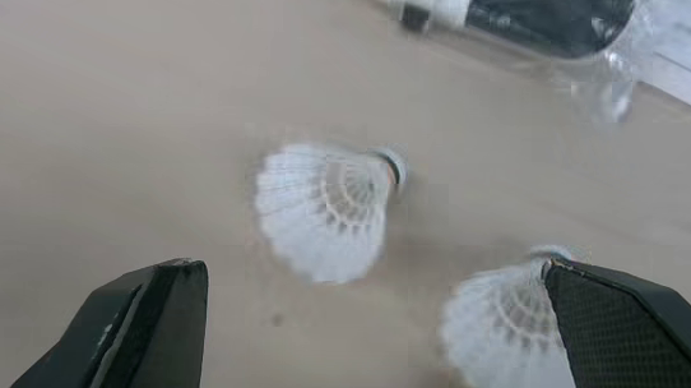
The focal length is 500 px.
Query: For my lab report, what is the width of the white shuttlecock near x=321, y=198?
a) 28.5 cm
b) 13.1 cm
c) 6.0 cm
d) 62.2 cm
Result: c
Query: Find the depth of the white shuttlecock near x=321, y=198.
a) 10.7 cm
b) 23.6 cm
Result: b
